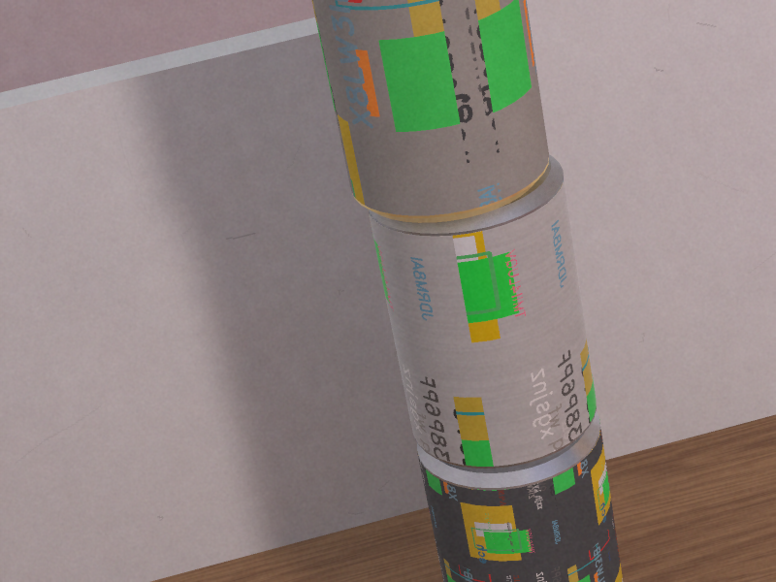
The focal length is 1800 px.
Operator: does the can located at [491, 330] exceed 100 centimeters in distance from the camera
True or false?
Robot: false
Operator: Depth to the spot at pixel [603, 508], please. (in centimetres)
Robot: 71.9 centimeters
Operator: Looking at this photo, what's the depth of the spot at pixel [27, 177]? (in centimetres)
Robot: 75.7 centimeters
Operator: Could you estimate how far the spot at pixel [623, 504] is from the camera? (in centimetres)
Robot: 84.5 centimeters
